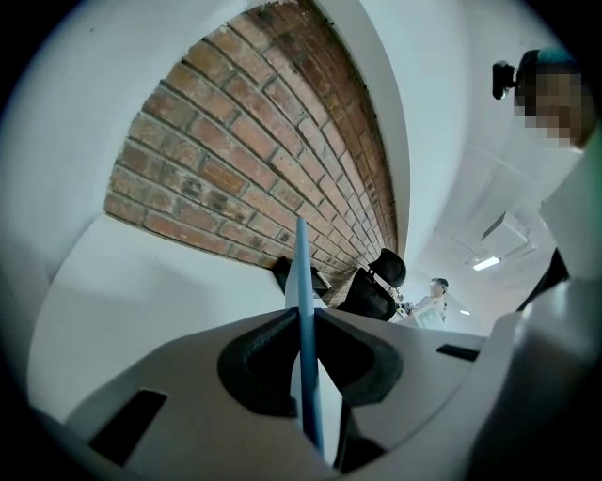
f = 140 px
Quick one: depth of point x=178, y=259? A rough figure will do. Point x=178, y=259 sits about 27 cm away.
How far back from the lens is point x=325, y=141? A rough figure will do. Roughly 38 cm.
If I drew a straight line from point x=382, y=296 to point x=325, y=141, how long would it be? A rough figure will do. They're about 86 cm apart.
Pick the nearer of point x=273, y=262 and point x=331, y=292. Point x=273, y=262 is closer to the camera.
Is point x=276, y=243 more distant from the camera than 100 cm? no
Relative to the camera, is point x=382, y=296 farther off than point x=324, y=148? yes
